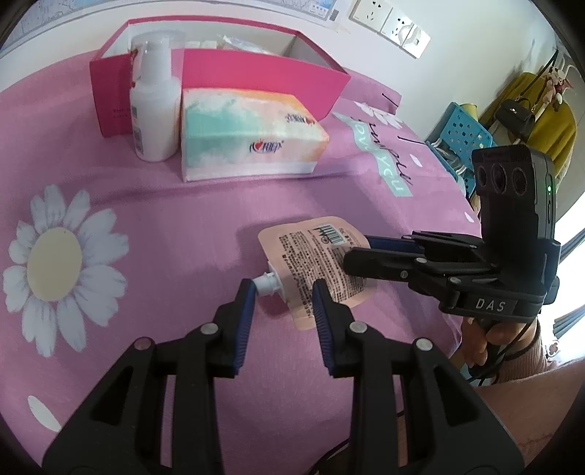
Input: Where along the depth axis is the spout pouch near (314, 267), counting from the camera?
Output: roughly 138 mm
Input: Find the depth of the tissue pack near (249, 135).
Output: roughly 154 mm
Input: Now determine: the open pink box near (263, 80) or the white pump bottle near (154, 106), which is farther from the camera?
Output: the open pink box
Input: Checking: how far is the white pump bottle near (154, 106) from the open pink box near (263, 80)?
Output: roughly 115 mm
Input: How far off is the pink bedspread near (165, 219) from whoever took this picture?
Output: roughly 150 mm
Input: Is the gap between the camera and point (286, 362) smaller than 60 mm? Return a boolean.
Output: false
